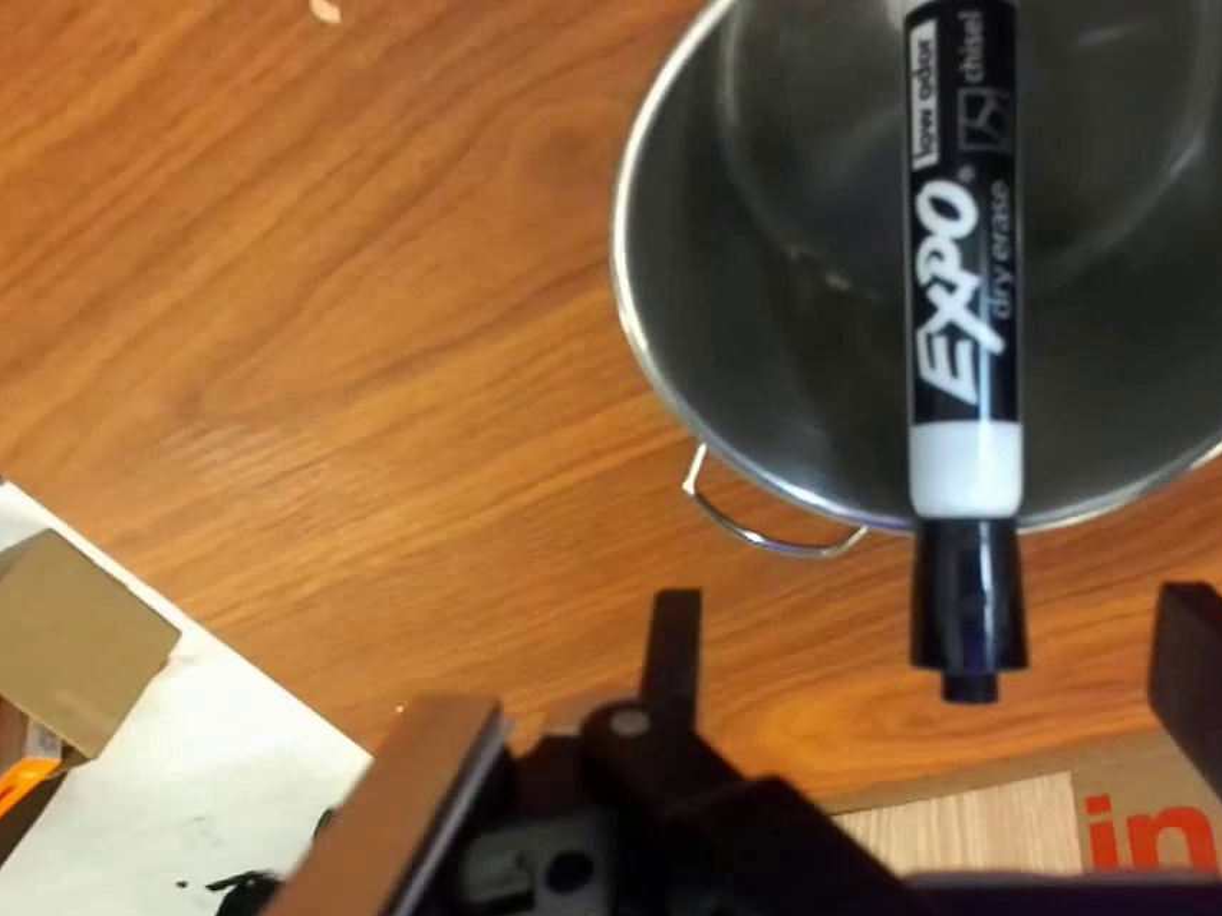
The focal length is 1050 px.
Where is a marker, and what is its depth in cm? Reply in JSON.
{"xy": [958, 626], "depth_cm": 15.2}
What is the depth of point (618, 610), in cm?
31.3
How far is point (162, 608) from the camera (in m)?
1.47
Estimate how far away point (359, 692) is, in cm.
36.1
